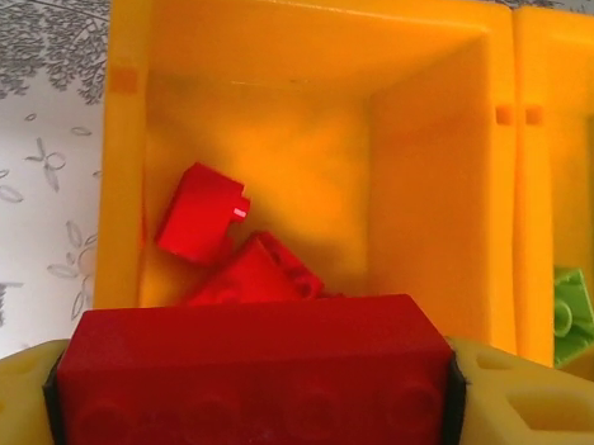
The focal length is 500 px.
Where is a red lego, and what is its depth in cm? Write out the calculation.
Location: (253, 370)
Opposite edges: (46, 385), (463, 385)
Apparent span = 463 - 46 = 417 px
True span ~ 6.4 cm
Depth = focal length * true span / apparent span = 500 * 6.4 / 417 = 7.7 cm
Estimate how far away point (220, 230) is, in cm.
17.2
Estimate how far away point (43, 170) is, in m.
0.19
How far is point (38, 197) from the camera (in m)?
0.19
